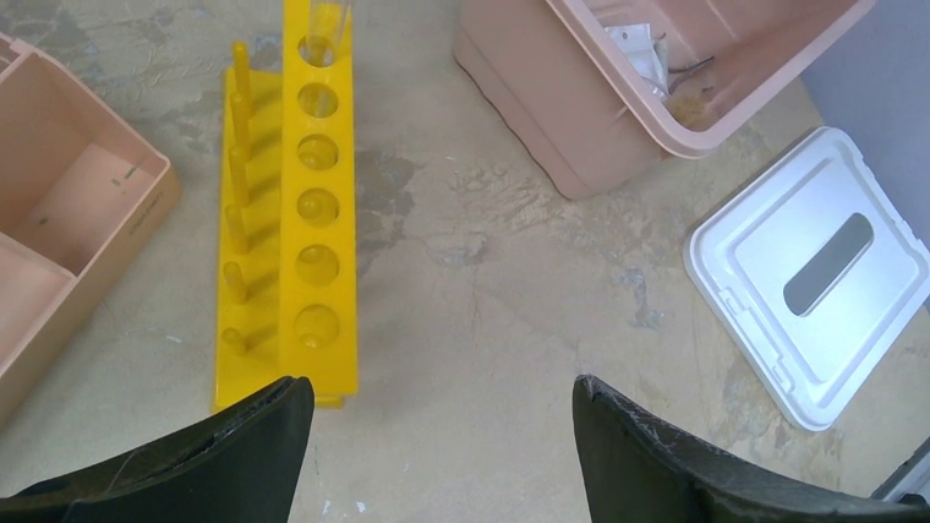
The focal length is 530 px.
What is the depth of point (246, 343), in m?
0.320
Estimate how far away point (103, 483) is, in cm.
7.3
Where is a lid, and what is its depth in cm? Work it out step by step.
Pixel: (811, 266)
Endpoints: (752, 182), (875, 361)
Size in the image = √((875 − 752)² + (361 − 182)²) = 217 px
True size ≈ 21.1 cm
Depth = focal length × true size ÷ size in the image = 530 × 21.1 ÷ 217 = 51.5 cm
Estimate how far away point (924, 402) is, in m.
0.539
